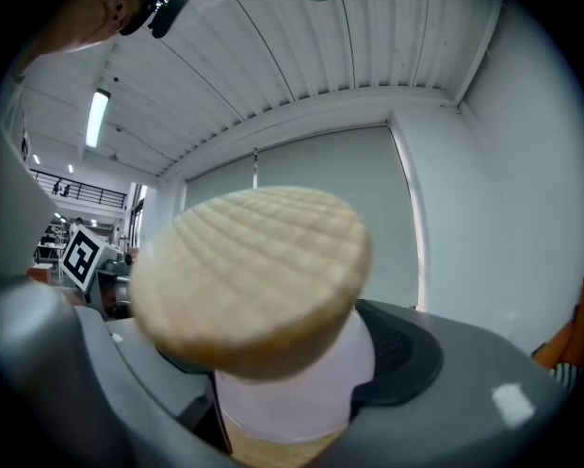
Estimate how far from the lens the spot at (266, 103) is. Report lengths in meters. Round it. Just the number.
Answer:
1.4
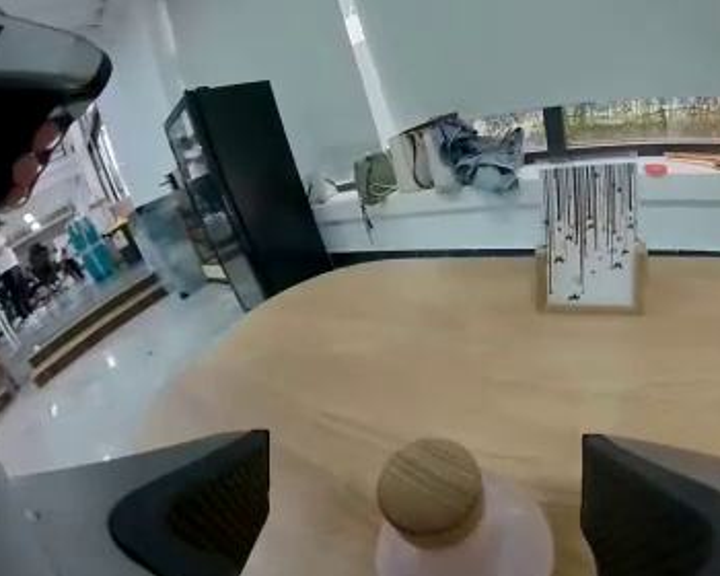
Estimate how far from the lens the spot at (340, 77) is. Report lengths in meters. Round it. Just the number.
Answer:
1.5
